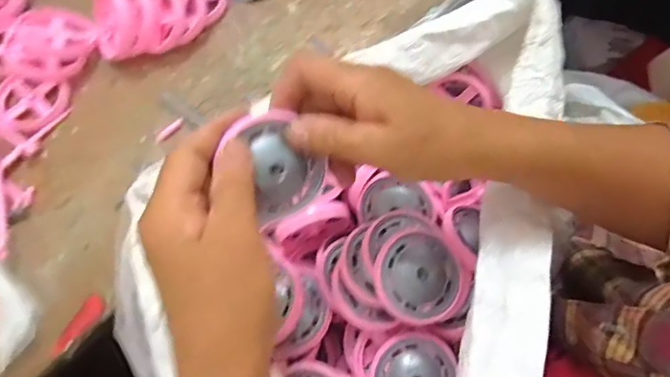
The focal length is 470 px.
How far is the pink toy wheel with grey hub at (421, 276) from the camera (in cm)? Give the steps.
Opposite edges: (419, 225), (419, 327)
Actual size ≈ 7.2 cm
Apparent size = 327 − 225 = 102 px
Depth = focal length × actual size ÷ apparent size = 470 × 7.2 ÷ 102 = 33.2 cm
